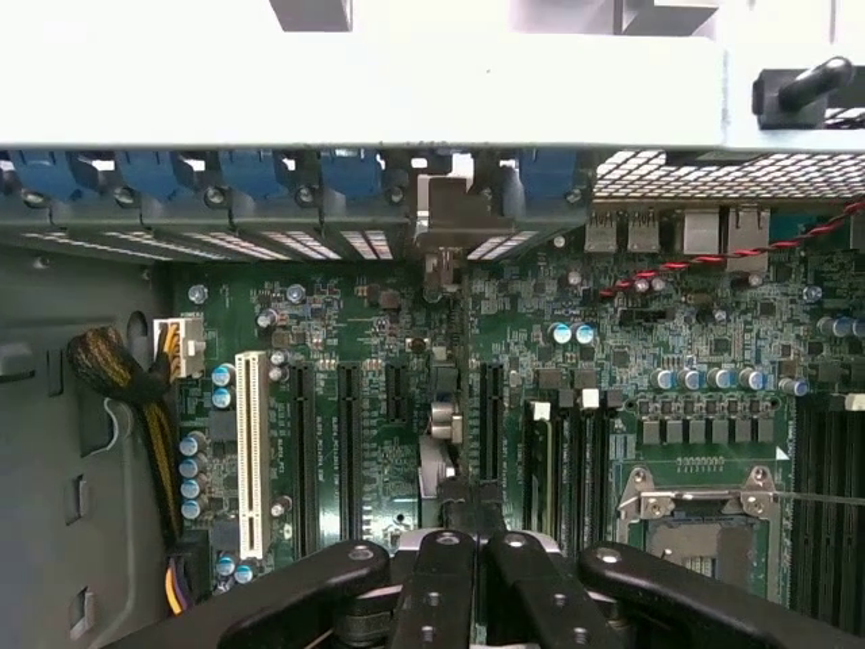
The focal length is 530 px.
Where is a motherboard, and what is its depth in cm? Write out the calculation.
Pixel: (626, 415)
Endpoints: (179, 407), (796, 420)
Apparent size = sqrt((796 - 179)^2 + (420 - 407)^2) = 617 px
True size: about 27.6 cm
Distance from the camera = focal length * true size / apparent size = 530 * 27.6 / 617 = 23.7 cm
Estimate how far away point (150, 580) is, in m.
0.217
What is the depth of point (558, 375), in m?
0.230
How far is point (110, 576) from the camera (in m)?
0.191
